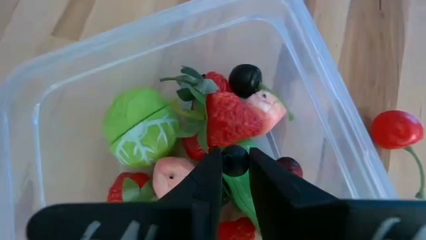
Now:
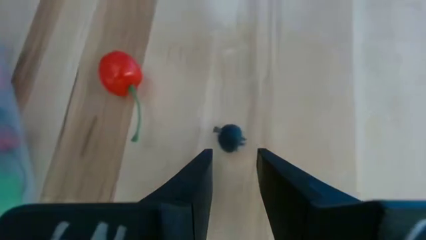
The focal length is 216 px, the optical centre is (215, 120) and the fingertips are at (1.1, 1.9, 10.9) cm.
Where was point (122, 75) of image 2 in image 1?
[408, 137]
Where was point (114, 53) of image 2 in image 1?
[394, 113]
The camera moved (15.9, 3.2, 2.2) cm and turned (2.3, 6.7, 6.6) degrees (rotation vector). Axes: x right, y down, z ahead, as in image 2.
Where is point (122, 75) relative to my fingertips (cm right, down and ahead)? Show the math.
Same point in image 1: (408, 137)
Lens distortion: small
Corrected for the turn = (408, 137) rotated by (-2.3, -6.7, -6.6) degrees = (368, 125)
Parallax in x = 368 - 122 = 246 px
Pixels from centre = 368 - 215 = 153 px
Depth = (focal length · move right - pixels from centre · move ahead) / parallax = (216 · 15.9 - 153 · 2.2) / 246 = (3434.4 - 336.6) / 246 = 3097.8 / 246 = 12.6 cm
Right of the camera = (x - centre x) · depth / focal length = (122 - 215) · 12.6 / 216 = -5.4 cm
Down from the camera = (y - centre y) · depth / focal length = (75 - 120) · 12.6 / 216 = -2.6 cm
From the fingertips = (right, down, depth) - fingertips = (-5.4, -2.6, 12.6) - (1.1, 1.9, 10.9) = (-6.5, -4.5, 1.7) cm
Between the fingers? no
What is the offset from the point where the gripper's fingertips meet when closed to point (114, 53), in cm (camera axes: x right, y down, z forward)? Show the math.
Same point in image 1: (394, 113)
Lens distortion: small
Corrected for the turn = (394, 113) rotated by (-2.3, -6.7, -6.6) degrees = (353, 104)
Parallax in x = 353 - 114 = 239 px
Pixels from centre = 353 - 215 = 138 px
Depth = (focal length · move right - pixels from centre · move ahead) / parallax = (216 · 15.9 - 138 · 2.2) / 239 = (3434.4 - 303.6) / 239 = 3130.8 / 239 = 13.1 cm
Right of the camera = (x - centre x) · depth / focal length = (114 - 215) · 13.1 / 216 = -6.1 cm
Down from the camera = (y - centre y) · depth / focal length = (53 - 120) · 13.1 / 216 = -4.1 cm
From the fingertips = (right, down, depth) - fingertips = (-6.1, -4.1, 13.1) - (1.1, 1.9, 10.9) = (-7.2, -6.0, 2.2) cm
Between the fingers? no
